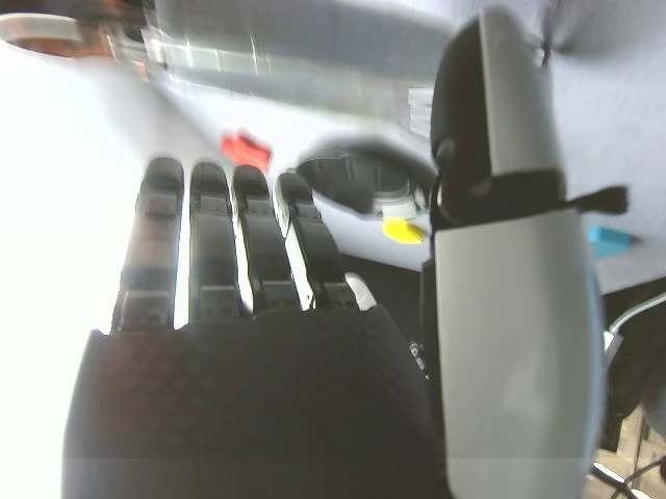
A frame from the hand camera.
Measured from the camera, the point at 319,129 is 35.6 cm away.
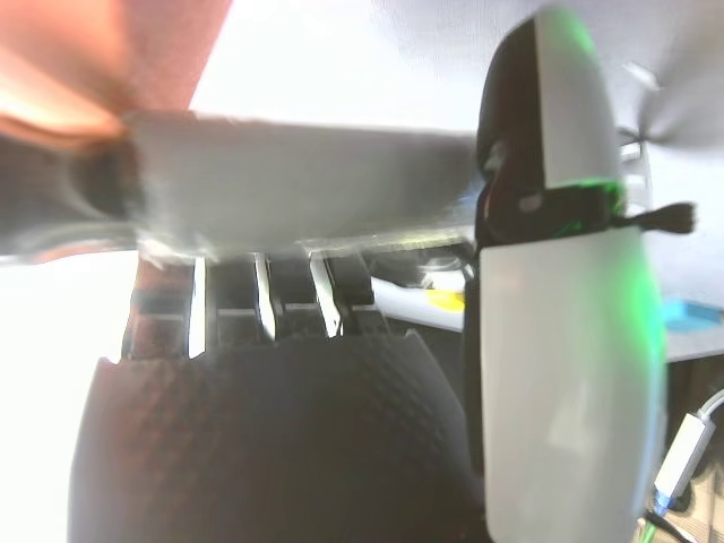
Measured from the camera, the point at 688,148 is 16.1 cm away.
